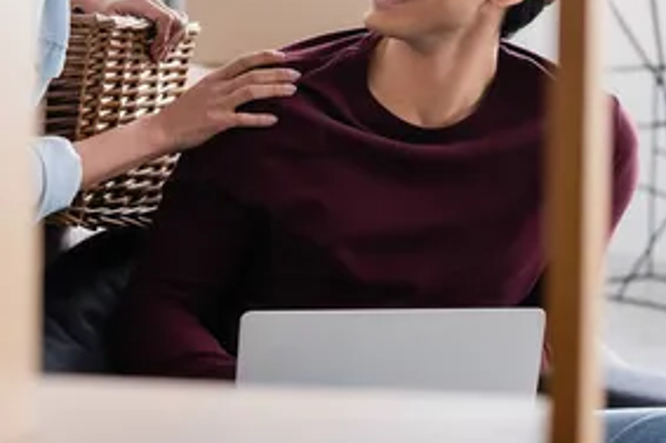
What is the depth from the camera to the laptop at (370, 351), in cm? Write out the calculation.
Edges: (236, 351), (543, 351)
Real size parallel to the image plane ~ 26.6 cm
Apparent size = 543 - 236 = 307 px
Focal length ~ 3410 px
Depth = focal length * real size / apparent size = 3410 * 26.6 / 307 = 295.5 cm
